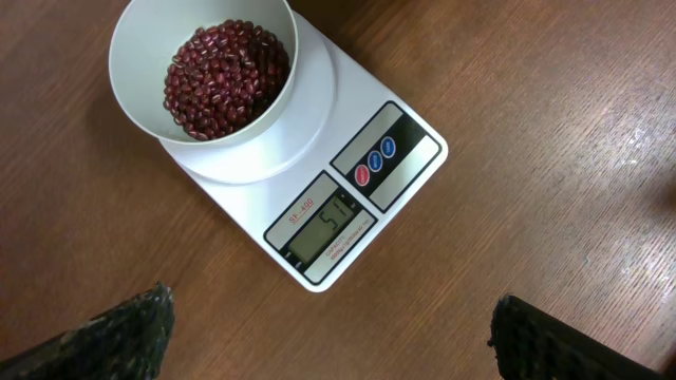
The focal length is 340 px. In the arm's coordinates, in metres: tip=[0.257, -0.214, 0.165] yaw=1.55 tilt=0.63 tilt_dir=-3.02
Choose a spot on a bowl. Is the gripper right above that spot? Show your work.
Bowl: pixel (158, 22)
Spot straight below the gripper: (360, 272)
Error right in the image ≈ -0.126 m
Error up in the image ≈ 0.160 m
Image right, in the arm's axes = (cos(yaw), sin(yaw)) = (cos(1.55), sin(1.55)) = (0.021, 1.000)
Image up, in the arm's axes = (-sin(yaw), cos(yaw)) = (-1.000, 0.021)
Move = error right · image right + error up · image up = -0.126 · (0.021, 1.000) + 0.160 · (-1.000, 0.021) = (-0.163, -0.123) m
Goal = tip + move = (0.257, -0.214) + (-0.163, -0.123) = (0.094, -0.337) m
Length of the move = √((-0.163)² + (-0.123)²) = 0.204 m
Lined up (within 0.02 m)? 0.204 ≥ 0.02, so no
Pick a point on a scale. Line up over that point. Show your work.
Scale: pixel (313, 185)
Spot straight below the gripper: (360, 272)
Error right in the image ≈ -0.033 m
Error up in the image ≈ 0.063 m
Image right, in the arm's axes = (cos(yaw), sin(yaw)) = (cos(1.55), sin(1.55)) = (0.021, 1.000)
Image up, in the arm's axes = (-sin(yaw), cos(yaw)) = (-1.000, 0.021)
Move = error right · image right + error up · image up = -0.033 · (0.021, 1.000) + 0.063 · (-1.000, 0.021) = (-0.064, -0.032) m
Goal = tip + move = (0.257, -0.214) + (-0.064, -0.032) = (0.193, -0.246) m
Length of the move = √((-0.064)² + (-0.032)²) = 0.072 m
Lined up before moving (within 0.02 m)? 0.072 ≥ 0.02, so no
